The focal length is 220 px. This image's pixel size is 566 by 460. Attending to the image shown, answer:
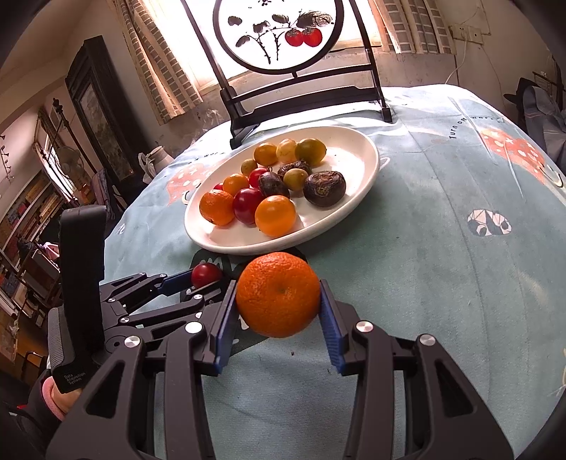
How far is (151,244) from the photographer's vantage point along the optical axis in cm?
30.5

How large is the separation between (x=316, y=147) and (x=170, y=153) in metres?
1.509

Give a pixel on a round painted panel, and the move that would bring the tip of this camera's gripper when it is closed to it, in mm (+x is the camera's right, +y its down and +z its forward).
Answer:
(304,103), offset (53, -323, 298)

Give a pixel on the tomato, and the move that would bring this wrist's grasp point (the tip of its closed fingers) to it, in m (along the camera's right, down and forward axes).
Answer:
[206, 274], offset (-0.072, 0.005, 0.067)

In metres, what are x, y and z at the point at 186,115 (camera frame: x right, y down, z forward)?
(-0.606, -0.739, 1.161)

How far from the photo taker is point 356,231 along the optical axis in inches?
7.56

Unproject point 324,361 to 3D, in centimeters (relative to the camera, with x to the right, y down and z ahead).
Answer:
(3.0, 8.9, 12.6)

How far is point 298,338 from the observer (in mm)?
146

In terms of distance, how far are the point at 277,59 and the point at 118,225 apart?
53.1cm

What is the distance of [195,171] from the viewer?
430 millimetres

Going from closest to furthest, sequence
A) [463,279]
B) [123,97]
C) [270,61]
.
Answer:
[463,279] < [270,61] < [123,97]

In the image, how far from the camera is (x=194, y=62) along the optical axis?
90.7cm

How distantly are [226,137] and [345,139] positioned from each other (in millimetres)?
397

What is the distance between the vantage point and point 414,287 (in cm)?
13.4

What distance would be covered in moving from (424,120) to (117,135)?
5.661 ft

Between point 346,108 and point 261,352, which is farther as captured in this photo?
point 346,108

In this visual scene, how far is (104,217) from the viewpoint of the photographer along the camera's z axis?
85mm

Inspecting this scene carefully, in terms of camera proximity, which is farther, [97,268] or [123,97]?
[123,97]

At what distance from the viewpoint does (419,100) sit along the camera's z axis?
0.359 m
